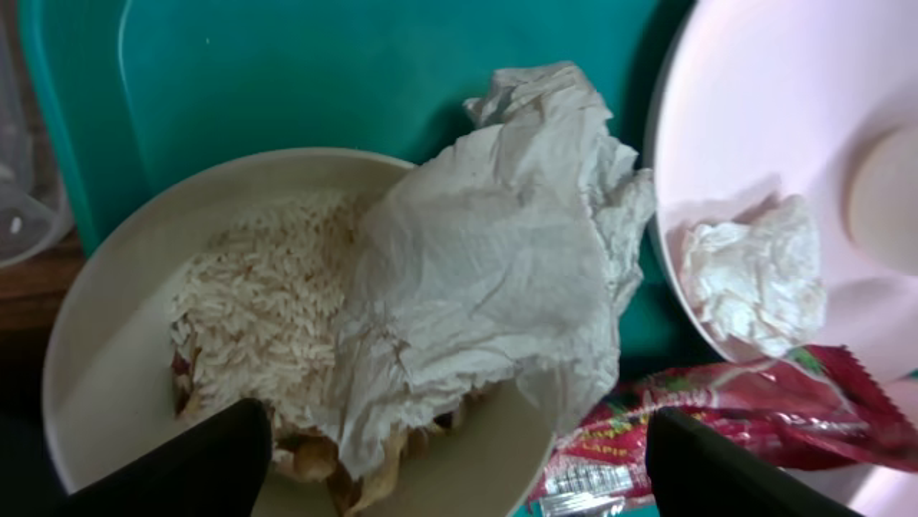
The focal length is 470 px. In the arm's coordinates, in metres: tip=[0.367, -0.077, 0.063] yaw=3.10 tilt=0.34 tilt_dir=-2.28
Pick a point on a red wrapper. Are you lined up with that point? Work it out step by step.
Red wrapper: pixel (801, 408)
Spot straight below the gripper: (447, 398)
Gap right in the image ≈ 0.123 m
Gap up in the image ≈ -0.025 m
Image right, in the arm's axes = (cos(yaw), sin(yaw)) = (cos(3.10), sin(3.10)) = (-0.999, 0.042)
Image up, in the arm's axes = (-sin(yaw), cos(yaw)) = (-0.042, -0.999)
Move = gap right * image right + gap up * image up = 0.123 * (-0.999, 0.042) + (-0.025) * (-0.042, -0.999) = (-0.122, 0.030) m
Goal = tip + move = (0.367, -0.077) + (-0.122, 0.030) = (0.245, -0.047) m
Distance to move = sqrt((-0.122)^2 + 0.030^2) = 0.126 m
Lined up (within 0.02 m)? 0.126 >= 0.02, so no
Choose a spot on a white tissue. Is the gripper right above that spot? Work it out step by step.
White tissue: pixel (753, 289)
Spot straight below the gripper: (447, 398)
Gap right in the image ≈ 0.118 m
Gap up in the image ≈ 0.011 m
Image right, in the arm's axes = (cos(yaw), sin(yaw)) = (cos(3.10), sin(3.10)) = (-0.999, 0.042)
Image up, in the arm's axes = (-sin(yaw), cos(yaw)) = (-0.042, -0.999)
Move = gap right * image right + gap up * image up = 0.118 * (-0.999, 0.042) + 0.011 * (-0.042, -0.999) = (-0.118, -0.006) m
Goal = tip + move = (0.367, -0.077) + (-0.118, -0.006) = (0.249, -0.083) m
Distance to move = sqrt((-0.118)^2 + (-0.006)^2) = 0.118 m
Lined up (within 0.02 m)? 0.118 >= 0.02, so no
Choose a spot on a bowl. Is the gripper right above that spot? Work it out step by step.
Bowl: pixel (106, 397)
Spot straight below the gripper: (447, 398)
Gap right in the image ≈ -0.080 m
Gap up in the image ≈ -0.004 m
Image right, in the arm's axes = (cos(yaw), sin(yaw)) = (cos(3.10), sin(3.10)) = (-0.999, 0.042)
Image up, in the arm's axes = (-sin(yaw), cos(yaw)) = (-0.042, -0.999)
Move = gap right * image right + gap up * image up = -0.080 * (-0.999, 0.042) + (-0.004) * (-0.042, -0.999) = (0.080, 0.001) m
Goal = tip + move = (0.367, -0.077) + (0.080, 0.001) = (0.447, -0.076) m
Distance to move = sqrt(0.080^2 + 0.001^2) = 0.080 m
Lined up (within 0.02 m)? 0.080 >= 0.02, so no
